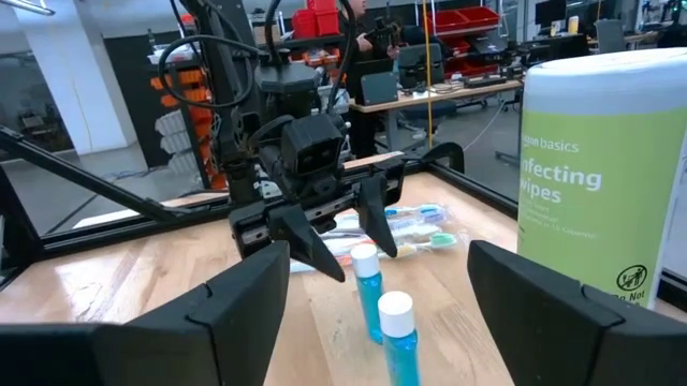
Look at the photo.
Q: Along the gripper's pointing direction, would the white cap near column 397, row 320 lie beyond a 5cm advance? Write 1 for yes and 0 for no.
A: 1
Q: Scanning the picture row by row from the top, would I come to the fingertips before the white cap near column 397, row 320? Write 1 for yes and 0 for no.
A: 1.
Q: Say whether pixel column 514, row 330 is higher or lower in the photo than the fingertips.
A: In the photo, pixel column 514, row 330 appears lower than the fingertips.
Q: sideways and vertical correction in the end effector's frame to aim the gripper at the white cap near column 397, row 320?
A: Go 0.024m right and 0.096m down.
